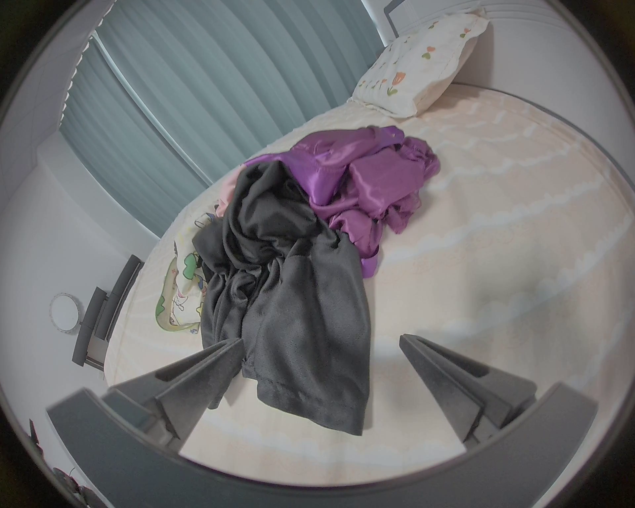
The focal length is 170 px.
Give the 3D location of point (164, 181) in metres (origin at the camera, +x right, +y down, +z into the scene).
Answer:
(-1.640, -0.789, 1.378)

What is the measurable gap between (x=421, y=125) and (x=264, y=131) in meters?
1.275

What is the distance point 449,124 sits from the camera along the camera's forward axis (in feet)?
0.749

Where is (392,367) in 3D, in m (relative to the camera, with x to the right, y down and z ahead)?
(0.053, 0.079, 0.101)

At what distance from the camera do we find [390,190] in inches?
5.30

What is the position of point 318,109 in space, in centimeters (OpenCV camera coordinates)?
(1.3, -104.1, 101.2)

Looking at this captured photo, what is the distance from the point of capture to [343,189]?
0.156 m

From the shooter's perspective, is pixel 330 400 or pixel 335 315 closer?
pixel 330 400

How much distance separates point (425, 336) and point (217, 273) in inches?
9.55

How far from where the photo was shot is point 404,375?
0.094 meters

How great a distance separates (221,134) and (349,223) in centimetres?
158.3

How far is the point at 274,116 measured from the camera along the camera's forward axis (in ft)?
3.411

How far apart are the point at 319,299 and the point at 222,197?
201 mm

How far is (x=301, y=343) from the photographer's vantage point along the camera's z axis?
117mm

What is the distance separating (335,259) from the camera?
15.2 cm

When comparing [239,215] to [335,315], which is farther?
[239,215]

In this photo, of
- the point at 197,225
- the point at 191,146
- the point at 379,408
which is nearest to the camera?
the point at 379,408

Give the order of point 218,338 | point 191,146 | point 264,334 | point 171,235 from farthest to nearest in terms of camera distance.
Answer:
point 191,146 > point 171,235 > point 218,338 > point 264,334

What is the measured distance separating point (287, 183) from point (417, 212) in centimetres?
14.0

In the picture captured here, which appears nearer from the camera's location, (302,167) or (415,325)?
(415,325)

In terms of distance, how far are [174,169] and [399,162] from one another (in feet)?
6.695

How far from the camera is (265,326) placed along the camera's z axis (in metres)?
0.129

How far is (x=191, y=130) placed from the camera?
104.1 centimetres
